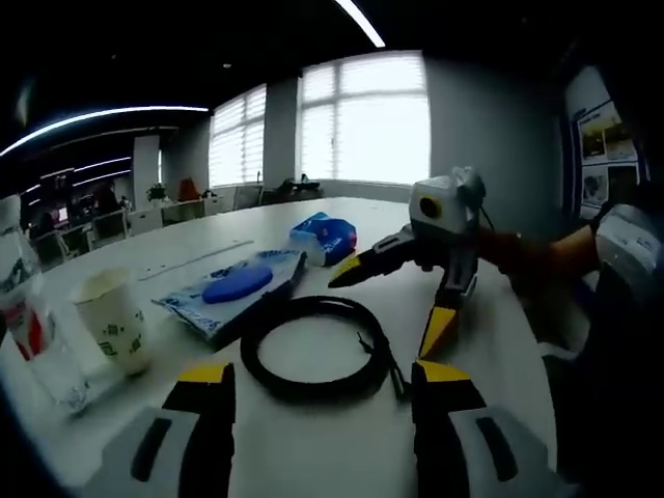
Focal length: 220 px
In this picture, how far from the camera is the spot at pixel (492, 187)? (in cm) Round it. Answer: Around 157 centimetres.
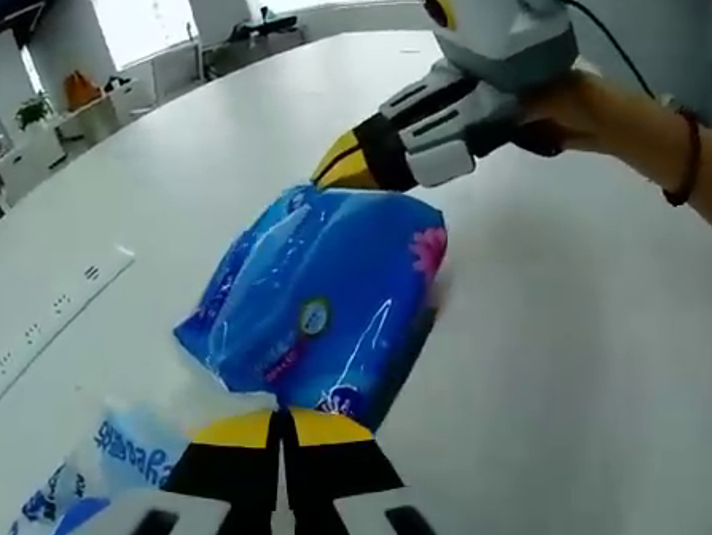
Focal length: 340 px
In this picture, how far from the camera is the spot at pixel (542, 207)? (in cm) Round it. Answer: Around 25 centimetres.
